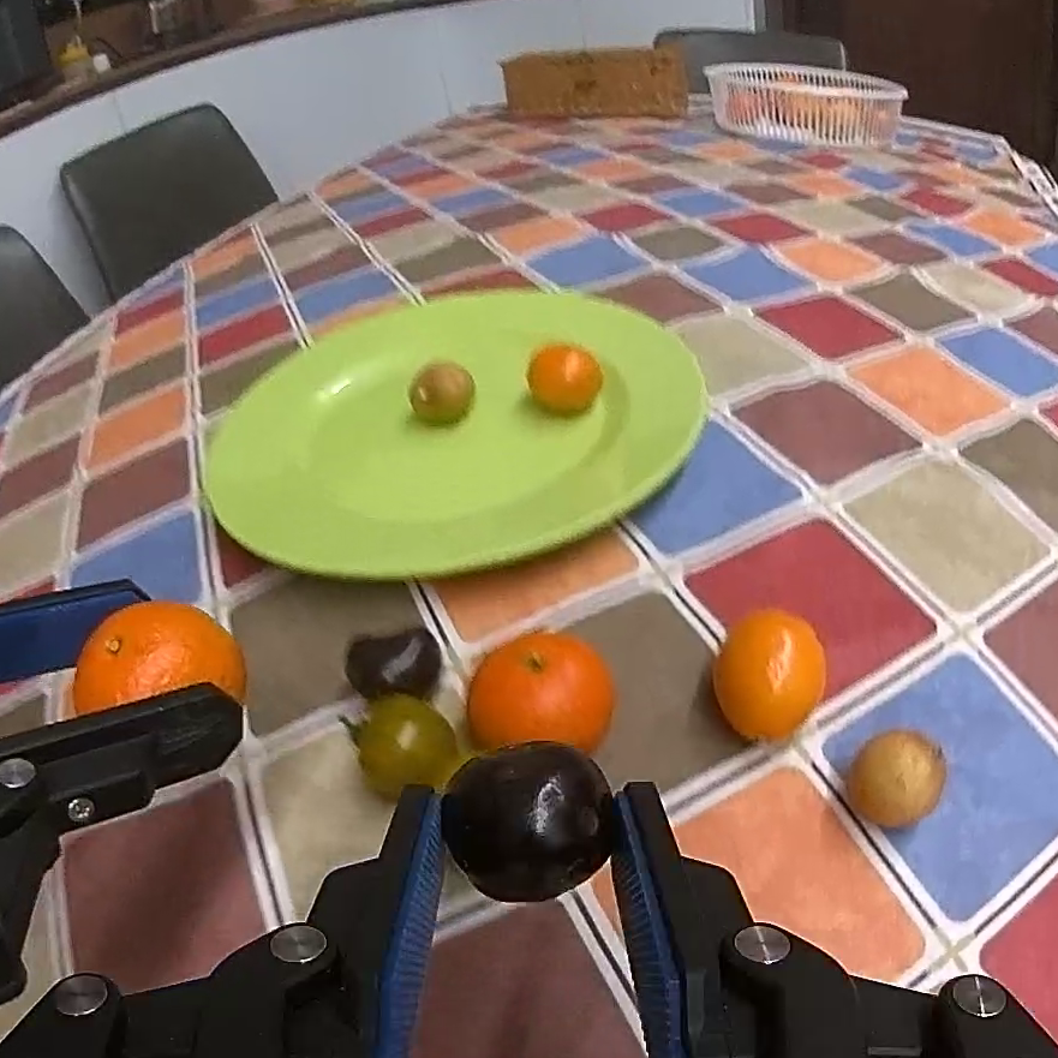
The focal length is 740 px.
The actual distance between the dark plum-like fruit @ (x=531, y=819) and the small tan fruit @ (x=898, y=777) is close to 11.0 centimetres.
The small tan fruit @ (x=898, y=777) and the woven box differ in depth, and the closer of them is the small tan fruit.
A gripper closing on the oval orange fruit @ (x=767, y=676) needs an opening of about 3.6 centimetres.
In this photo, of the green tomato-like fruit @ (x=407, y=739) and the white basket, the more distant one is the white basket.
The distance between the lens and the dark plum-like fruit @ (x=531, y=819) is 11.0 centimetres.
